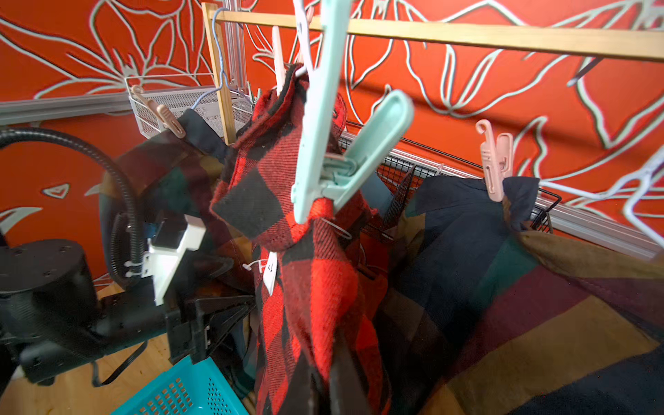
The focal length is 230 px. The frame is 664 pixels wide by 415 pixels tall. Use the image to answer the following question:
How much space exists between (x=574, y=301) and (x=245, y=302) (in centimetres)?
31.7

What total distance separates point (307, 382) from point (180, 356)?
27.6 centimetres

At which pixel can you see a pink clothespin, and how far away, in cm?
(495, 162), 21.0 cm

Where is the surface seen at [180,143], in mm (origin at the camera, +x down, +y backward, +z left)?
(-84, -353, 220)

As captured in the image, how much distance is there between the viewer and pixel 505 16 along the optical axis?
344 mm

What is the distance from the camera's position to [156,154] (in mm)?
332

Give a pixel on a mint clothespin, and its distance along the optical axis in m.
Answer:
(316, 131), 0.072 m

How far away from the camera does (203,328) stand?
0.256m

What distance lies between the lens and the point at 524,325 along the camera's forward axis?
185mm

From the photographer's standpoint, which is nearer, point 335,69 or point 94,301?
point 335,69

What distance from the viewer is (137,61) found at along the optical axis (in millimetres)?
546

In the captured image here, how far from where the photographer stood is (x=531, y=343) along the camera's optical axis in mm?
177

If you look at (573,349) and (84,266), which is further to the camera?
(84,266)

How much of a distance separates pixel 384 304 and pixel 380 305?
0.055 ft

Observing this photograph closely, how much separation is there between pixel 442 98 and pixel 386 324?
38.5cm

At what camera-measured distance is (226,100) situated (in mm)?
463

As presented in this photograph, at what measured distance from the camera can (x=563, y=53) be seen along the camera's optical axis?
0.160 metres

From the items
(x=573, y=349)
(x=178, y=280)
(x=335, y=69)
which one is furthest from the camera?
(x=178, y=280)

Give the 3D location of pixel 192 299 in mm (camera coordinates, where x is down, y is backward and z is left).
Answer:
(104, -267, 152)
